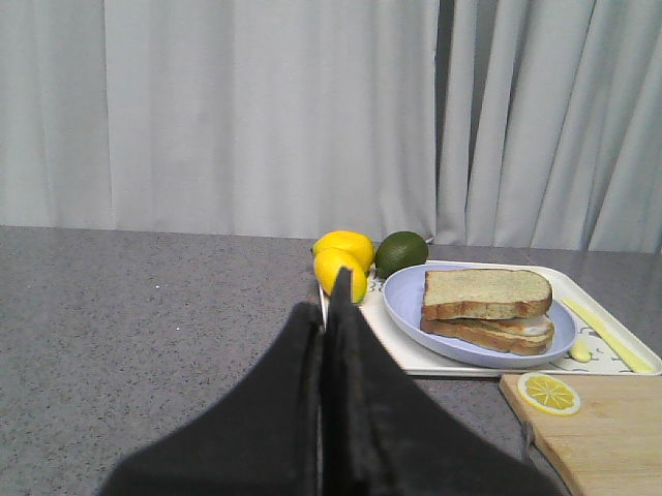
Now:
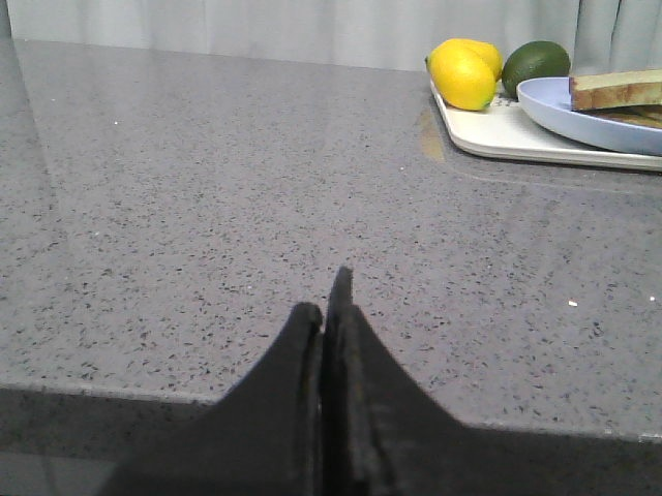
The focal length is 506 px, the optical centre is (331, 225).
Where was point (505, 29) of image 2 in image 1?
[379, 204]
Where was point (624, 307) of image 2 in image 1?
out of view
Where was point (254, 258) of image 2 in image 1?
out of view
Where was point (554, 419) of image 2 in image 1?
out of view
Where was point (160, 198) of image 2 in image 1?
[66, 478]
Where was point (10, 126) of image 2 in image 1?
out of view
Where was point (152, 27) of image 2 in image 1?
[59, 209]
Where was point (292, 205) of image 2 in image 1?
hidden
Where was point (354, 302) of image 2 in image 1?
out of view
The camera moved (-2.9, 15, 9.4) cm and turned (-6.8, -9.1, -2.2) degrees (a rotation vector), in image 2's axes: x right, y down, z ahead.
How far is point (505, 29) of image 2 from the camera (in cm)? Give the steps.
In image 1: (379, 204)
Lens distortion: small
With the camera's turn undone = (379, 204) rotated by (6.8, 9.1, 2.2) degrees = (465, 145)
Shift in y = 145 - 29 = 116 px
Pixels from centre = 145 - 225 = -80 px
Depth = (focal length * move down - pixels from centre * move ahead) / shift = (506 * 15 - (-80) * 9.4) / 116 = (7590 - (-752)) / 116 = 8342 / 116 = 71.9 cm
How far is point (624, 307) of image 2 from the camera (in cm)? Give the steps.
In image 1: out of view, so can't triangulate
Estimated depth ~ 25.2 cm
